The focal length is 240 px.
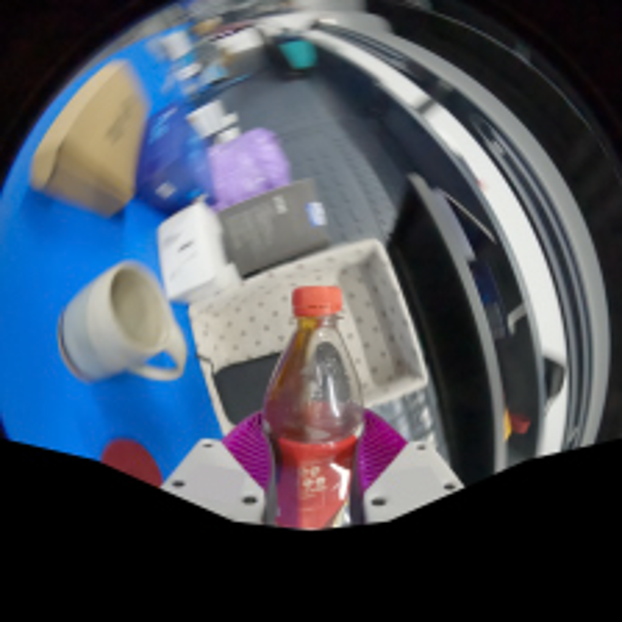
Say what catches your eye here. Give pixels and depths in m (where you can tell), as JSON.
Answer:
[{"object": "white cup", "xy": [120, 323]}, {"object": "blue table", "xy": [62, 237]}, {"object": "red-capped bottle", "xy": [315, 404], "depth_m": 0.099}]

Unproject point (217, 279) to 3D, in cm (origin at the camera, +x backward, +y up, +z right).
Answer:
(-35.1, 4.7, -14.5)

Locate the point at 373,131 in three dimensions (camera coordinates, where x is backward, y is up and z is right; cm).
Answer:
(-69.1, 65.3, 22.4)

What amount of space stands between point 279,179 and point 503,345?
27.70 inches

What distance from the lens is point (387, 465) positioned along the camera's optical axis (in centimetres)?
7.8

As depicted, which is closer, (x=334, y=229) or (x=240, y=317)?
(x=240, y=317)

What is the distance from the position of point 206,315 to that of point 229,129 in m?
0.804

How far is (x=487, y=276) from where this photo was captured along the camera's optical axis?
0.440 m

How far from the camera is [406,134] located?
22.79 inches

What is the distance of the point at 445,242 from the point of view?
12.61 inches

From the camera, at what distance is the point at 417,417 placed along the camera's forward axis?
1.351 ft

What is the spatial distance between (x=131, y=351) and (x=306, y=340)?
0.400ft

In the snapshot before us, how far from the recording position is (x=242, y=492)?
6.0cm

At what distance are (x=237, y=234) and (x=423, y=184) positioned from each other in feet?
1.133

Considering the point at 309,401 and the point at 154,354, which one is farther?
the point at 154,354

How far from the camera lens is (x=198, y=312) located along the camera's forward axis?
0.392 metres

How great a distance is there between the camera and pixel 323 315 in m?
0.106

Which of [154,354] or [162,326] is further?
[162,326]
